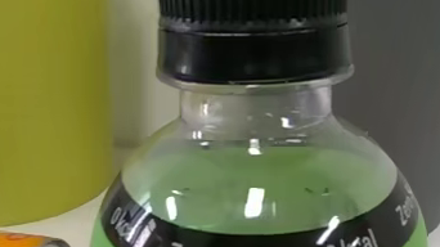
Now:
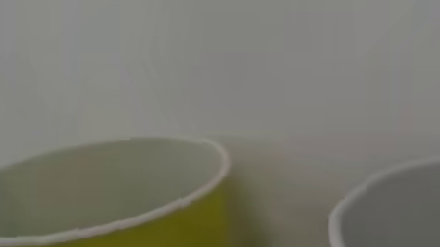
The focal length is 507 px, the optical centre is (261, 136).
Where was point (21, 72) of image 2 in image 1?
out of view
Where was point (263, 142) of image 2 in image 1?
out of view
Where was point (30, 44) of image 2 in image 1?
out of view
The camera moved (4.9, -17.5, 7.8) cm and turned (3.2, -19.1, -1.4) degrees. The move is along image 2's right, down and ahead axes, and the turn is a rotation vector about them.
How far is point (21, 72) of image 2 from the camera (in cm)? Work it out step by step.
Match in image 1: out of view, so can't triangulate
Depth by eye ≈ 54.6 cm
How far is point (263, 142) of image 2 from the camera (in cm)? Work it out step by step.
Match in image 1: out of view, so can't triangulate
Depth by eye ≈ 41.8 cm
